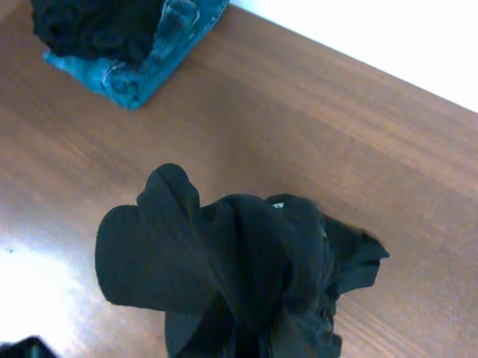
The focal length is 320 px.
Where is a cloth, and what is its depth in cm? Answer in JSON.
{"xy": [124, 81], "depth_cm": 55.9}
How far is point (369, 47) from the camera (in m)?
0.562
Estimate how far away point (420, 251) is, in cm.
48.0
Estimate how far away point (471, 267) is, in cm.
46.8
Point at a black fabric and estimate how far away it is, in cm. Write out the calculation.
Pixel: (89, 29)
Endpoints: (34, 32), (153, 32)
Size in the image = 153 - 34 = 119 px
Real size ~ 19.3 cm
Depth = focal length * real size / size in the image = 320 * 19.3 / 119 = 51.9 cm
